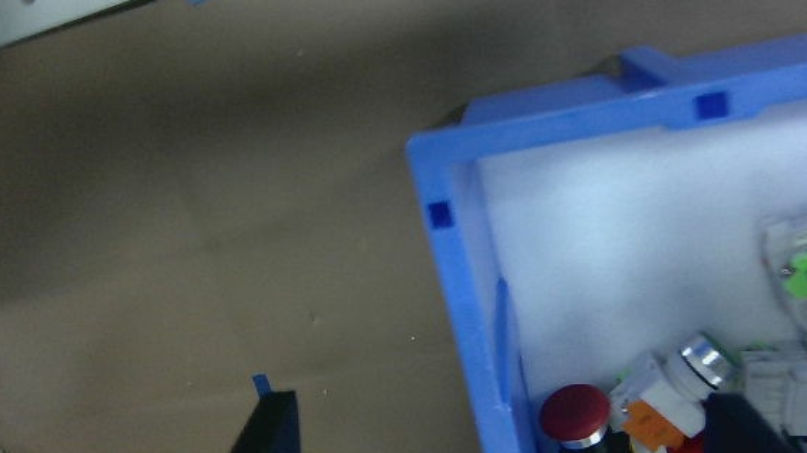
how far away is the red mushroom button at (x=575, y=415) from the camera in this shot 13.7 inches.
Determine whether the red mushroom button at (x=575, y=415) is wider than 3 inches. No.
